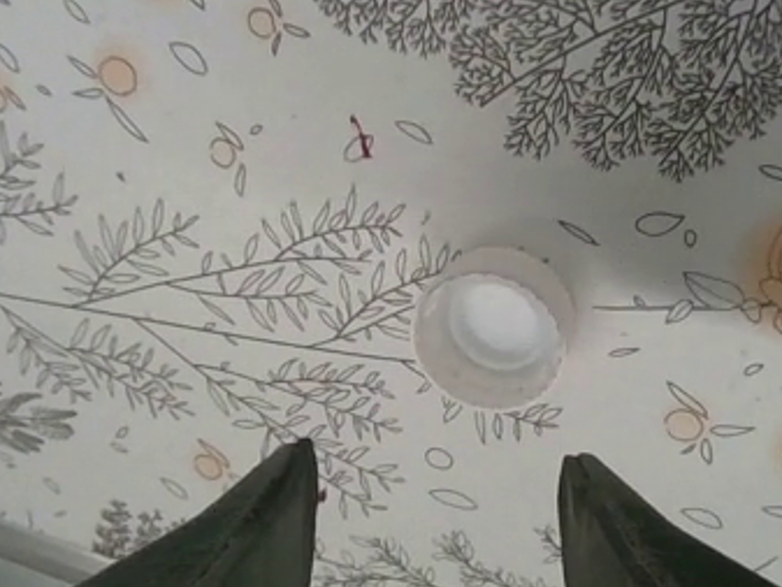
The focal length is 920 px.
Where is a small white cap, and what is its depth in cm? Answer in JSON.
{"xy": [493, 325], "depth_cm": 18.4}
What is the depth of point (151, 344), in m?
0.218
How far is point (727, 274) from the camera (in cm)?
17.1
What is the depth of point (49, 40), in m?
0.188
